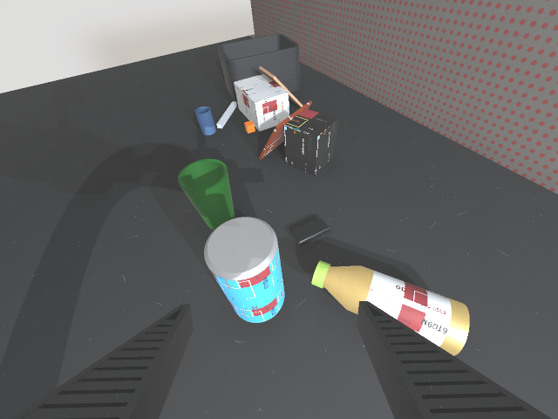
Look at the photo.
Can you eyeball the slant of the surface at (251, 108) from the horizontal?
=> roughly 89°
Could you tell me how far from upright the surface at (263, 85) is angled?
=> roughly 90°
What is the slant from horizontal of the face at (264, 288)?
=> roughly 90°
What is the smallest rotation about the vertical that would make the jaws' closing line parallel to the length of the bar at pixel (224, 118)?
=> roughly 77°
